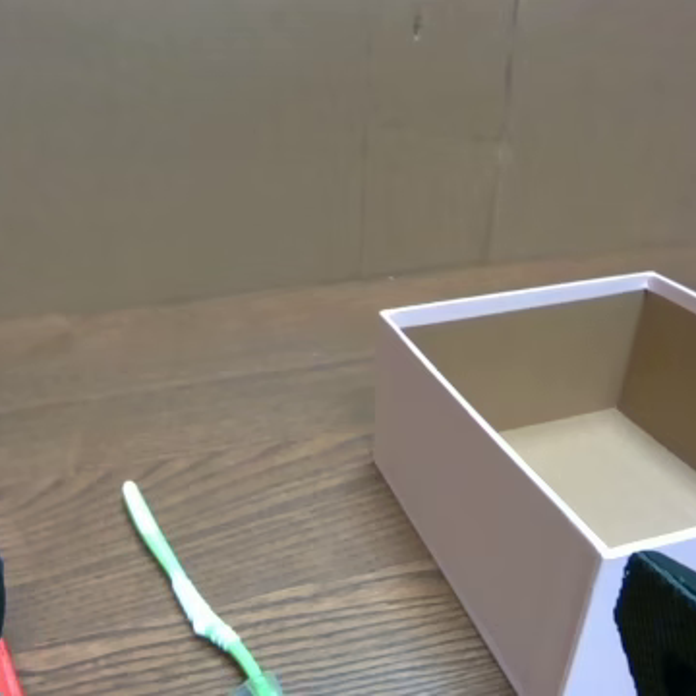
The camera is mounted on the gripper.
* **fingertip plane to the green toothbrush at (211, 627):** 124mm.
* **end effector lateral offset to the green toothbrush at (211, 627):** Left by 46mm.
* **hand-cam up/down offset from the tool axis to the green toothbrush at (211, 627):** Down by 159mm.
